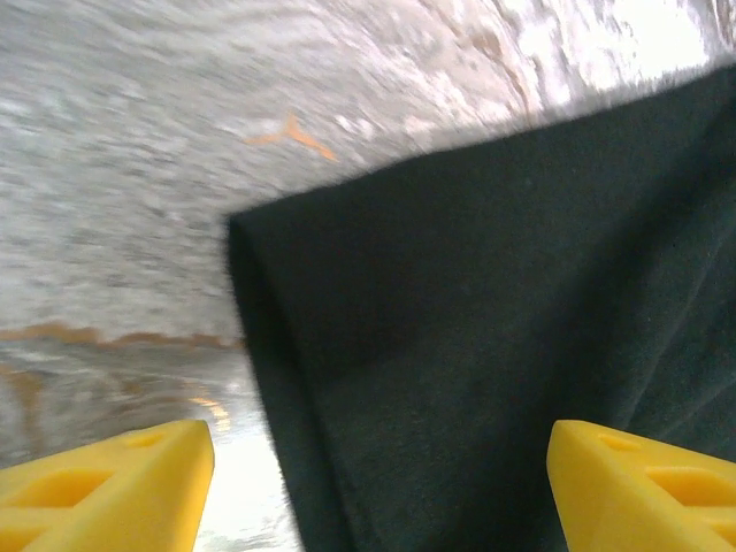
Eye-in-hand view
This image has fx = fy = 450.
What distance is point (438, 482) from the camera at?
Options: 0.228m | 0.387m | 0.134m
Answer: 0.134m
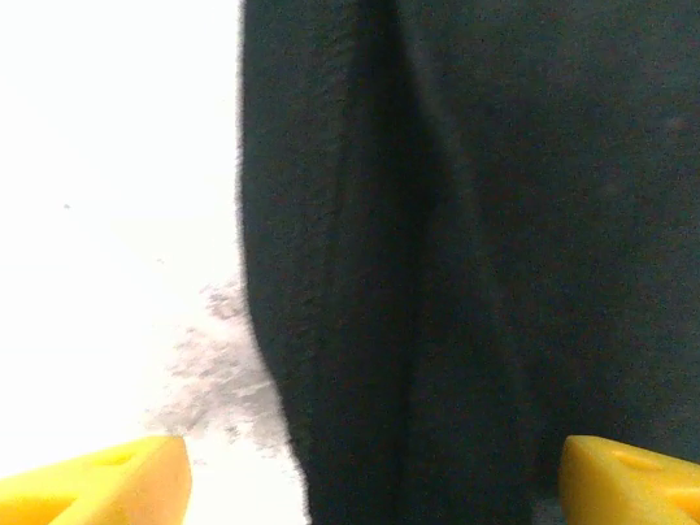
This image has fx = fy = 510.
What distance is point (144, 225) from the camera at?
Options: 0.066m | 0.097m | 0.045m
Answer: 0.097m
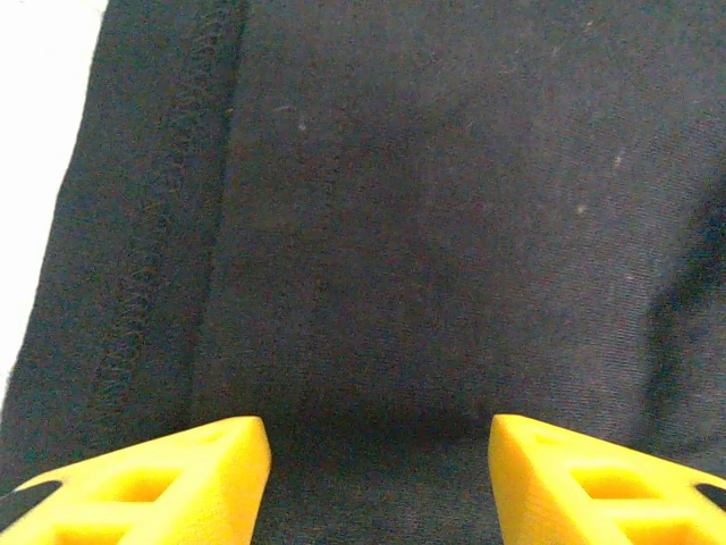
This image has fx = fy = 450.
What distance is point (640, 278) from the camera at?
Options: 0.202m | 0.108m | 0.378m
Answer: 0.108m
